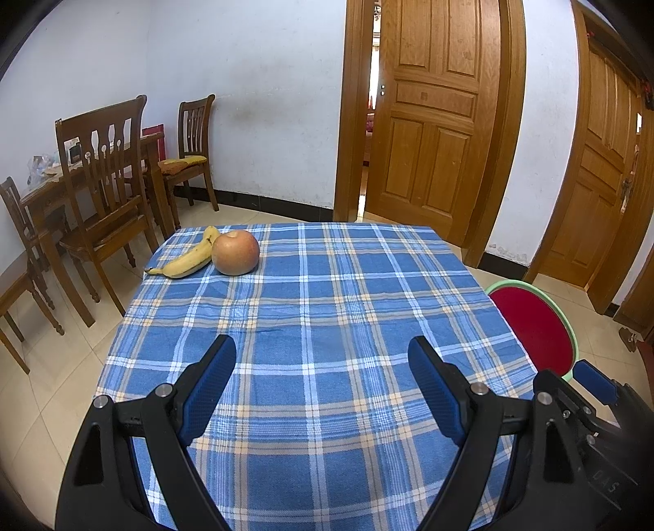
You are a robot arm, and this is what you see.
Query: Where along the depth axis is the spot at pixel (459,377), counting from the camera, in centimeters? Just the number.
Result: 7.8
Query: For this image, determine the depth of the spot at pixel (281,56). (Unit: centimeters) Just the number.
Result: 108.9
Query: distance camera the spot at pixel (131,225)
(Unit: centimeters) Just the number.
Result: 82.5
